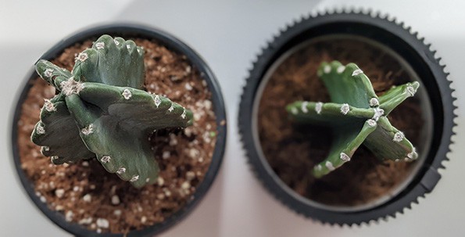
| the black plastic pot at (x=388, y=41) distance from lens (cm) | 35.1 |
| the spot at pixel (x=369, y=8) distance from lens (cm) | 37.8 |
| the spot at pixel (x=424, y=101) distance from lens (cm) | 35.5 |
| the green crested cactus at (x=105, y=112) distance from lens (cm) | 28.6 |
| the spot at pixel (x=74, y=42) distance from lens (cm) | 34.3 |
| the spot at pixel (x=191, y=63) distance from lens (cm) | 35.0 |
